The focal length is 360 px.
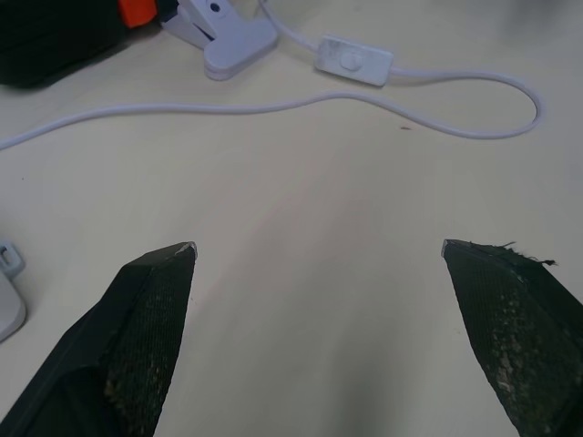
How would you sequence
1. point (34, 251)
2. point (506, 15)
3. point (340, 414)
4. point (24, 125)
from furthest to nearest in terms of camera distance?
point (506, 15), point (24, 125), point (34, 251), point (340, 414)

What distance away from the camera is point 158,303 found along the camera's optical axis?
0.245ft

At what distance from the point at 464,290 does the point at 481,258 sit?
0.013 metres

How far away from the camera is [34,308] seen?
17.6 centimetres

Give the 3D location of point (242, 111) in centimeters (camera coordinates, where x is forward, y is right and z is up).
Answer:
(25.7, -3.5, 7.8)

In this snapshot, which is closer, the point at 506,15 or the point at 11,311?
the point at 11,311

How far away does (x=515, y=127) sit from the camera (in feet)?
0.811

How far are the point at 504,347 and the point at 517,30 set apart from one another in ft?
1.123

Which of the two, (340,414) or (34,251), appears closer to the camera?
(340,414)

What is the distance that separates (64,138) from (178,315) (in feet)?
0.714

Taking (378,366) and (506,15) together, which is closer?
(378,366)

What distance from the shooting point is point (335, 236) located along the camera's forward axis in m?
0.200

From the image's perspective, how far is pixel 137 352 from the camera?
65 mm

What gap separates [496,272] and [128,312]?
0.075 metres

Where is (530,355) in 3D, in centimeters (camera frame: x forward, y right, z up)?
(6.7, 4.5, -2.6)

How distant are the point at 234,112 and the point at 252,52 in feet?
0.205

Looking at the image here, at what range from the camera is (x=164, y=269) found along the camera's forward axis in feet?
0.259

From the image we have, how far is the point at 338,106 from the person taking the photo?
263 millimetres

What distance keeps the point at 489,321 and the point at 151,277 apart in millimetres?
74

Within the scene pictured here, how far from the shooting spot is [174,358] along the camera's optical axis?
0.275ft

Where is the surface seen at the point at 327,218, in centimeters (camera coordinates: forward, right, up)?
(20.7, 2.1, 0.1)

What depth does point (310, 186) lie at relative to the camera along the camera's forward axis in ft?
0.726

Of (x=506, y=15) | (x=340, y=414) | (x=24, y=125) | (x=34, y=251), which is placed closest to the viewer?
(x=340, y=414)
